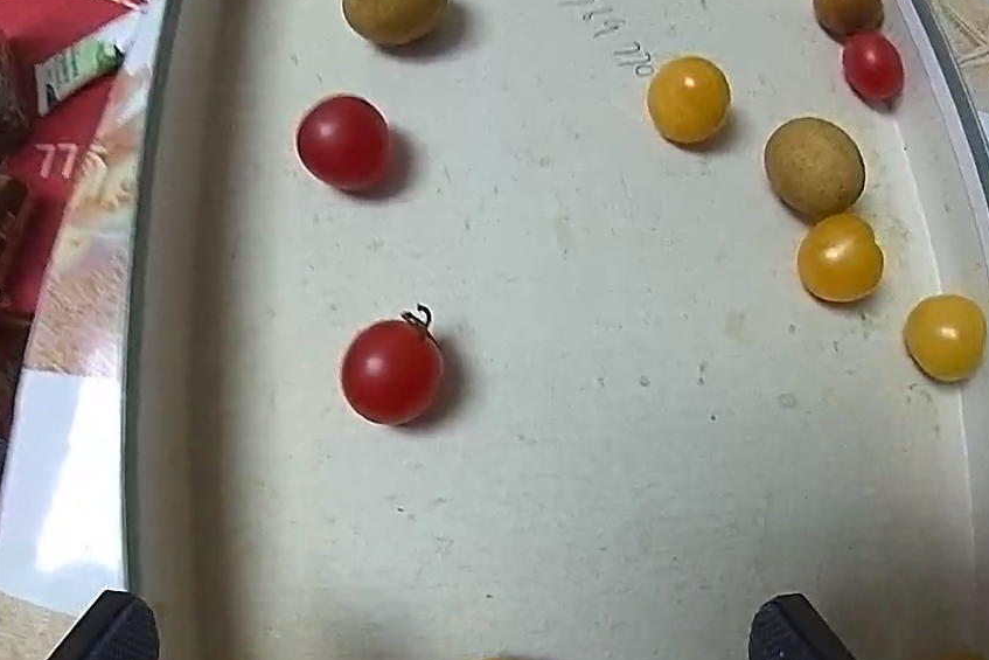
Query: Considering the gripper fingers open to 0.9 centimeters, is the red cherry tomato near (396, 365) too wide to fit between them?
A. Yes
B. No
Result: A.
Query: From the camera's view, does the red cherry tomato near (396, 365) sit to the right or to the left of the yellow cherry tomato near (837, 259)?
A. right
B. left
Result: B.
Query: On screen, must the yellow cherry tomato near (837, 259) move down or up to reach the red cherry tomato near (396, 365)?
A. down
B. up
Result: A.
